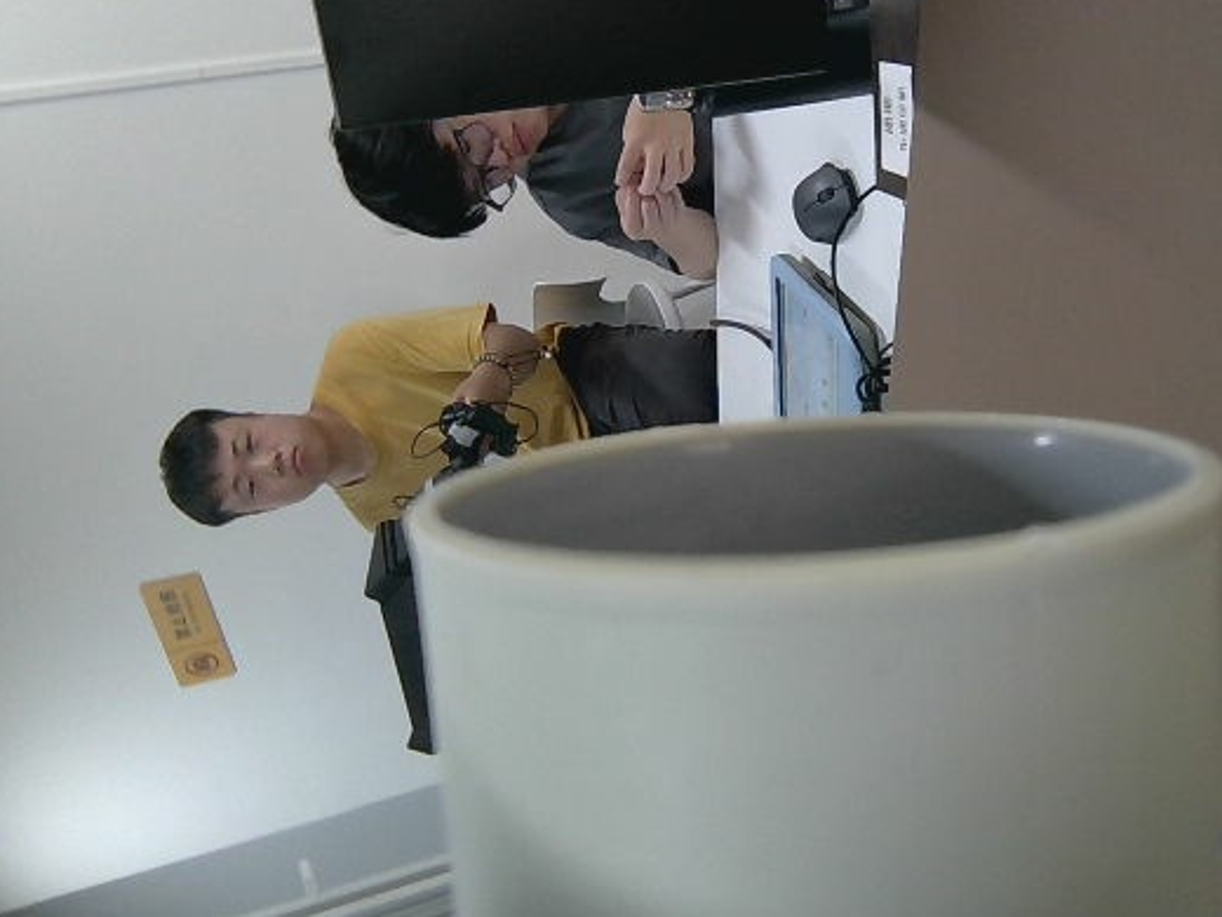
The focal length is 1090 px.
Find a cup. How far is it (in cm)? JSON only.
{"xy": [865, 678], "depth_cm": 9.0}
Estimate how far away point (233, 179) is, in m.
2.415
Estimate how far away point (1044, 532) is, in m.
0.102
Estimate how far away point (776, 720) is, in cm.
9.0
